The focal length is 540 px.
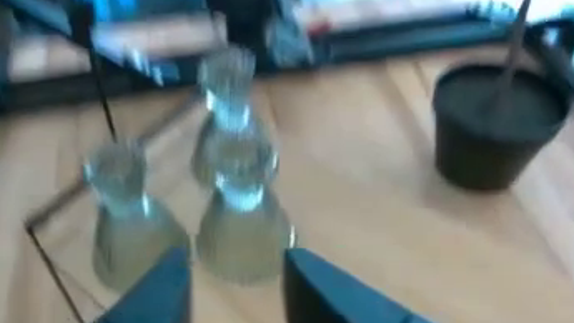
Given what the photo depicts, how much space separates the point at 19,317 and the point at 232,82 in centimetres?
32.1

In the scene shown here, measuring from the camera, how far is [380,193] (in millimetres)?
407

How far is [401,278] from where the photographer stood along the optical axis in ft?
1.168

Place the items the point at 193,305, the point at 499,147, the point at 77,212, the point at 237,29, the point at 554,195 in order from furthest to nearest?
the point at 237,29 → the point at 554,195 → the point at 499,147 → the point at 77,212 → the point at 193,305

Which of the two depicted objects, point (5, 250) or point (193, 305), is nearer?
point (193, 305)

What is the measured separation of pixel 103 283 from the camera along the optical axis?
347 mm

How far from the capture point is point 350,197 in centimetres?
40.5

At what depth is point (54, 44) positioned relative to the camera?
0.828 metres

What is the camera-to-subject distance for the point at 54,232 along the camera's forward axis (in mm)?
377

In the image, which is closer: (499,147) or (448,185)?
(499,147)

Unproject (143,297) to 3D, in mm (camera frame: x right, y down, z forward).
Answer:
(-22, 21, 80)

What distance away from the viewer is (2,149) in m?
0.656

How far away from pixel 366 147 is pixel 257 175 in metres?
0.356

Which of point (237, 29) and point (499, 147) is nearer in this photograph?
point (499, 147)

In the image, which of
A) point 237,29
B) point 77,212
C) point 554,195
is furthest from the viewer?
point 237,29

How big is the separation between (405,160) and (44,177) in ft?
1.384

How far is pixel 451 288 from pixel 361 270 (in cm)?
5.4

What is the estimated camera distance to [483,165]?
1.844 feet

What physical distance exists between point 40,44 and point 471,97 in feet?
2.089

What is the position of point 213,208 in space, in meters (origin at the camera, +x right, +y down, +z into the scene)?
(-0.047, 0.030, 0.344)

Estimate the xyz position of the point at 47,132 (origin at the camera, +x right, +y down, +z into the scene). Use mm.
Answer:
(-314, -39, 681)

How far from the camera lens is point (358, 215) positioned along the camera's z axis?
393 mm

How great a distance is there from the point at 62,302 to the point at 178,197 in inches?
7.87
